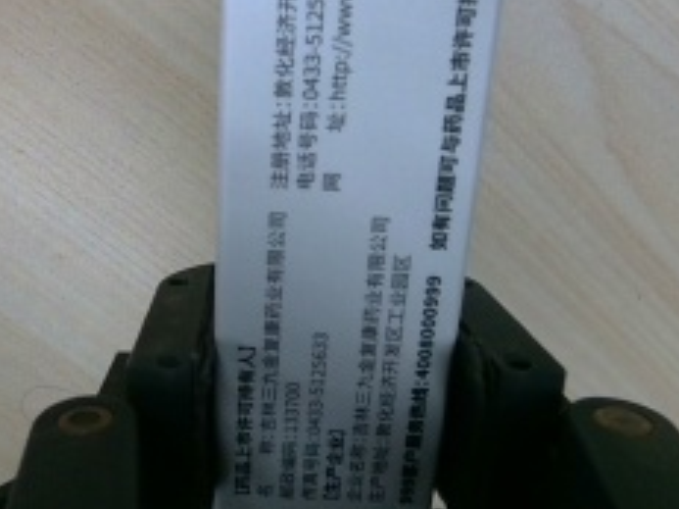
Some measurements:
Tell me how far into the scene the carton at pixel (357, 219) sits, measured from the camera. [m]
That's 0.076 m.
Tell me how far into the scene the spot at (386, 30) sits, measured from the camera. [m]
That's 0.070 m.
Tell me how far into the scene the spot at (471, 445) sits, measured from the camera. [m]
That's 0.079 m.
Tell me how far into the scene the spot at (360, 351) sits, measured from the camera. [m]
That's 0.080 m.
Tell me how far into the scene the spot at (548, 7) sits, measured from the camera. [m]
That's 0.163 m.
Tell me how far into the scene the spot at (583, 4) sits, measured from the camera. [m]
That's 0.165 m.
